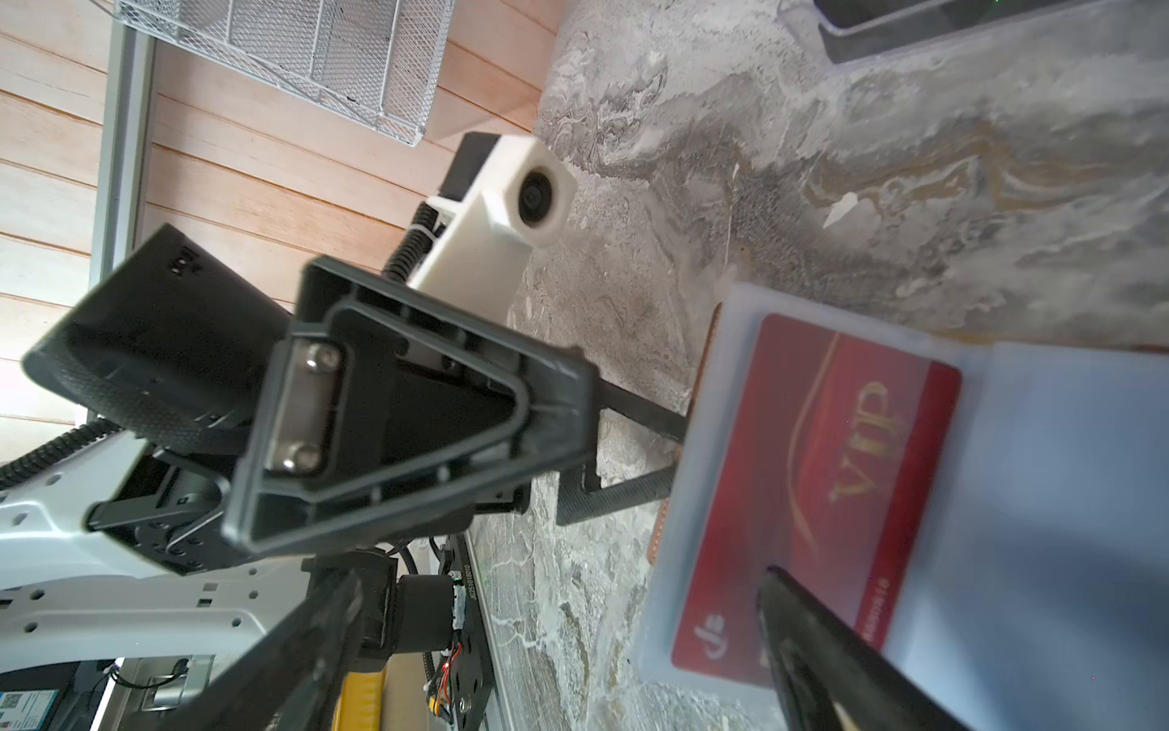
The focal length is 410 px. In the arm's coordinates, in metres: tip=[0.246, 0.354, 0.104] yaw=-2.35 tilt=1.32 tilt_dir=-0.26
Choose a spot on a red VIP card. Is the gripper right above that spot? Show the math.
Red VIP card: pixel (816, 482)
Where the gripper would land: (804, 594)
Offset right in the picture ≈ 0.038 m
Offset up in the picture ≈ 0.020 m
Picture right, in the arm's axes = (cos(yaw), sin(yaw)) = (cos(-2.35), sin(-2.35)) = (-0.703, -0.711)
Picture up, in the arm's axes = (-sin(yaw), cos(yaw)) = (0.711, -0.703)
Move = offset right * picture right + offset up * picture up = 0.038 * (-0.703, -0.711) + 0.020 * (0.711, -0.703) = (-0.012, -0.041) m
New position = tip + move = (0.246, 0.354) + (-0.012, -0.041) = (0.234, 0.313) m
Length of the move = sqrt((-0.012)^2 + (-0.041)^2) = 0.043 m
Lined up (within 0.02 m)? 0.043 >= 0.02, so no
